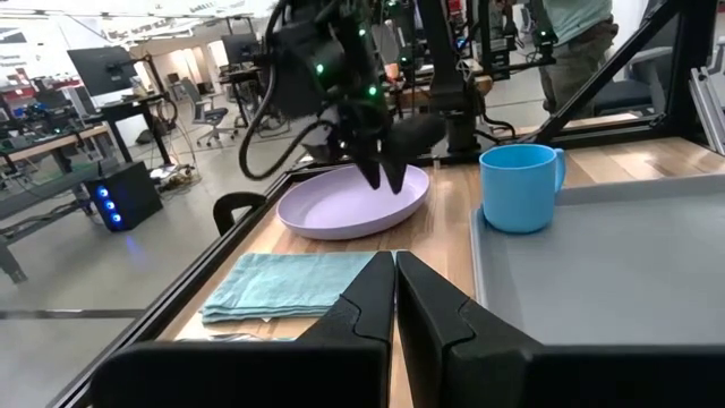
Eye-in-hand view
The arm's lateral step to align the jaws with the teal cloth napkin seen at [275, 285] is 12.1 centimeters left.
For the fingertips to be even with the teal cloth napkin seen at [275, 285], the arm must advance 29.5 centimeters.
To point straight at the teal cloth napkin seen at [275, 285], the robot's hand shifts in its camera picture down.
